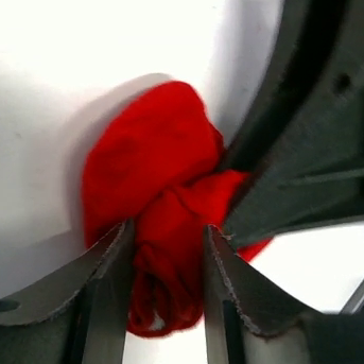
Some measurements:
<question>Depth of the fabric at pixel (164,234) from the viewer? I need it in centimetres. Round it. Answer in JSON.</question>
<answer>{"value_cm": 15}</answer>
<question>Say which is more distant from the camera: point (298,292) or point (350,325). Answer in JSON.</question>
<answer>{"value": "point (298,292)"}</answer>
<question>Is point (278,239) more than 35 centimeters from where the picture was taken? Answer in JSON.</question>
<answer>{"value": false}</answer>
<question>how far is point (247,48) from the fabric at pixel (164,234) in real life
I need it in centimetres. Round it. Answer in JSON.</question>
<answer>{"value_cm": 13}</answer>
